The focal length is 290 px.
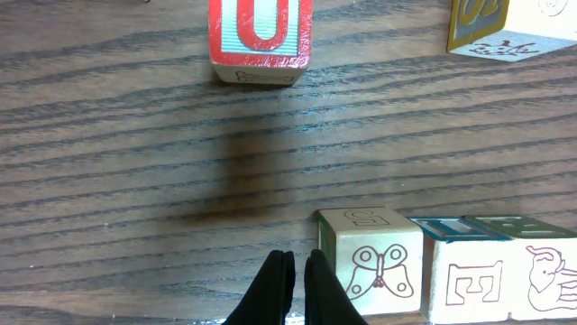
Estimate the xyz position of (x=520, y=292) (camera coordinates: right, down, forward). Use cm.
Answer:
(8.3, 4.6, 10.4)

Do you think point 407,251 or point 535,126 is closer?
point 407,251

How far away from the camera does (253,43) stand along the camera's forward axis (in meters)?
0.086

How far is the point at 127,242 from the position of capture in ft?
0.384

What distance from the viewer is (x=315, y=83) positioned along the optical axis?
119 mm

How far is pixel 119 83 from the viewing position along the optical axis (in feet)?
0.366

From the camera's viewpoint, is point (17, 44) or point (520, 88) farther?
point (520, 88)

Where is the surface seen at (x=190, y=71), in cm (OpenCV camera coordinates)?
(-3.9, -3.6, 11.4)

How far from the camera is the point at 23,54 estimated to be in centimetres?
10.8

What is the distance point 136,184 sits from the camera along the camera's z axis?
0.379ft

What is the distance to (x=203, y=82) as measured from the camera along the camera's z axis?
11.4 cm

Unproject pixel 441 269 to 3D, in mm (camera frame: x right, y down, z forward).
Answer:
(52, 36, 100)

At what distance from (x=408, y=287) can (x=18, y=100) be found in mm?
157

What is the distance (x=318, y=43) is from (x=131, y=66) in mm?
73

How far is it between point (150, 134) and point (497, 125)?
0.483ft

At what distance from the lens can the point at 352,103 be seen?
121mm

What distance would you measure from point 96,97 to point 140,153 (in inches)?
1.05

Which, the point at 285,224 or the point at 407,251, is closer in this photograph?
the point at 407,251

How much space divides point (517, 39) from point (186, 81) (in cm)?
12.1

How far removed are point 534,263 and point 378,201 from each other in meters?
0.057

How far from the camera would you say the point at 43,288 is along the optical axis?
0.116m
